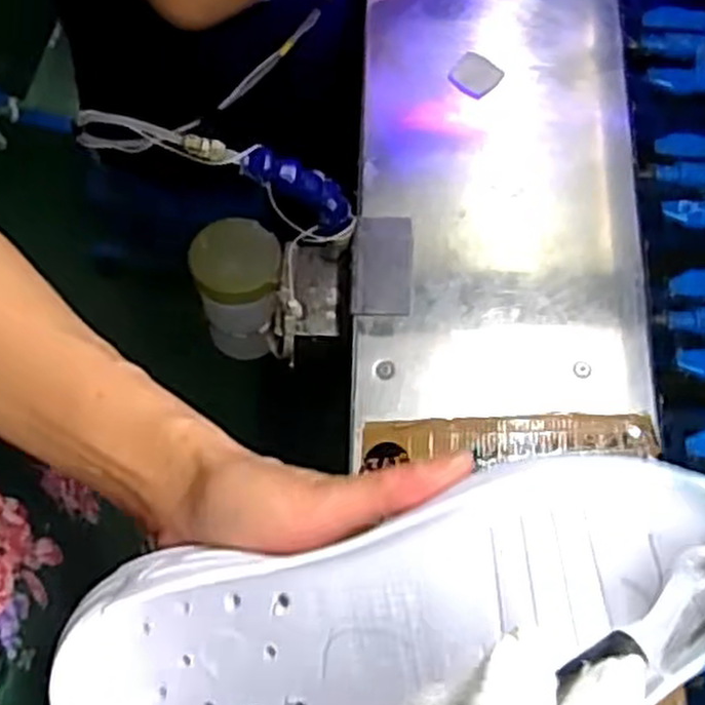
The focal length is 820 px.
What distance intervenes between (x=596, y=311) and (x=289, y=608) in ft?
1.367

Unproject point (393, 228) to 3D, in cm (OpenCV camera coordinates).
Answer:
(3.6, -10.2, 67.9)

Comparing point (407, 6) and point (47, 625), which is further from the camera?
point (407, 6)

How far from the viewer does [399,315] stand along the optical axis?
65.7 cm

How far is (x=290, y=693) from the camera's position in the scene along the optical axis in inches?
12.06

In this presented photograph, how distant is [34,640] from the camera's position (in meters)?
0.356

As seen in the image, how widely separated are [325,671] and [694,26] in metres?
0.703

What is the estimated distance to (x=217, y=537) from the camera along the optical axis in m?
0.315

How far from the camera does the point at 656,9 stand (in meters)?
0.761

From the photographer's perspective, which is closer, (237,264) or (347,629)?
(347,629)

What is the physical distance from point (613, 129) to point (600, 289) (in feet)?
0.506

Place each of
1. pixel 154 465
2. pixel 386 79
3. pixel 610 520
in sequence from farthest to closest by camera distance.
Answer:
pixel 386 79 → pixel 154 465 → pixel 610 520

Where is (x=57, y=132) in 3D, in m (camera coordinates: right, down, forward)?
(-0.352, -0.268, 1.054)

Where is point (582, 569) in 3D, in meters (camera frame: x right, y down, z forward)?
(0.078, 0.073, 0.273)

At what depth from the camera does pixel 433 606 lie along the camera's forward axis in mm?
289

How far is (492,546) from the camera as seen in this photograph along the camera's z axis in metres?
0.281

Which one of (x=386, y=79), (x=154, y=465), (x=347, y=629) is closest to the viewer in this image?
(x=347, y=629)

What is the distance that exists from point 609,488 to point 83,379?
0.210 m

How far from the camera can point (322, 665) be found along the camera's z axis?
0.992ft

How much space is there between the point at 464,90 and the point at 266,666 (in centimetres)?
55.2

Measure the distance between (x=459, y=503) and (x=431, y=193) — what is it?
451 millimetres

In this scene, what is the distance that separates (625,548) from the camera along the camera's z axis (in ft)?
0.874
